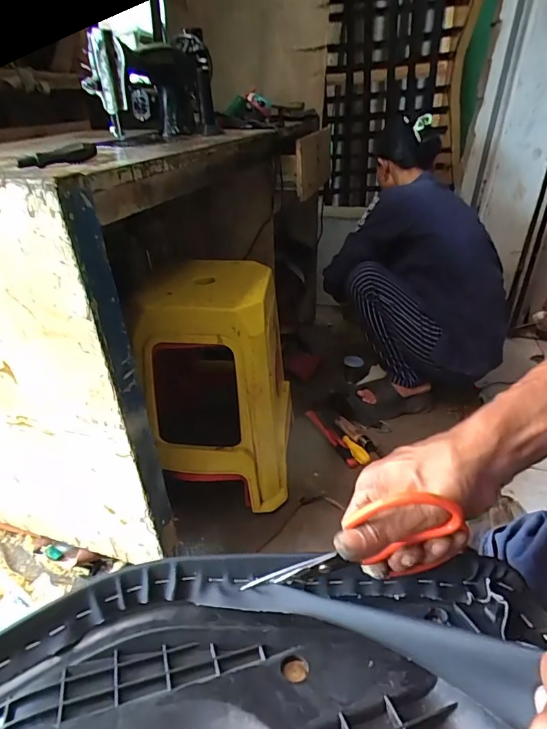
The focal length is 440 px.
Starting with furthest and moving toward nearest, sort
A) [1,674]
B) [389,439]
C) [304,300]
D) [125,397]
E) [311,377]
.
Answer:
1. [304,300]
2. [311,377]
3. [389,439]
4. [125,397]
5. [1,674]

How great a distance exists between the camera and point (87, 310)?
0.528 m

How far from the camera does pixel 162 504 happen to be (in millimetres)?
747

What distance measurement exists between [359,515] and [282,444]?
707 millimetres

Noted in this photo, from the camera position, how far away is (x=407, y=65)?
1719mm

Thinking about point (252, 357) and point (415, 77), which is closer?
point (252, 357)

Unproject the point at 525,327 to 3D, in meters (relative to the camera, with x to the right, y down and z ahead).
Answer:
(0.967, -0.142, 1.692)

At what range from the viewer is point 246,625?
0.343 metres

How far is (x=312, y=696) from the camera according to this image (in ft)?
0.990

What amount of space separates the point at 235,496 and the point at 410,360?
23.77 inches

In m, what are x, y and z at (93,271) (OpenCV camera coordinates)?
(-0.212, -0.109, 0.520)

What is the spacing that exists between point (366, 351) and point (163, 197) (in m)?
0.990

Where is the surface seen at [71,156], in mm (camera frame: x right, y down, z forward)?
(-279, -286, 608)

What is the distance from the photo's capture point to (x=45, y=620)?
334 mm

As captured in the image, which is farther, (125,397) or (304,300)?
(304,300)

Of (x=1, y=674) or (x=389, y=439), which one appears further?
(x=389, y=439)

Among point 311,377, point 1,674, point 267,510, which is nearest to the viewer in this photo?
point 1,674

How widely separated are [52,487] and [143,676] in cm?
53.9

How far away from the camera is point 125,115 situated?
34.04 inches

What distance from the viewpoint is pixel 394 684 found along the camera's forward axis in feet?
1.023

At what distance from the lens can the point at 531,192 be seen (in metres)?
1.535

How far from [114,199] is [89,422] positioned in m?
0.311

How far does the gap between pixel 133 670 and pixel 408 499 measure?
0.233 metres
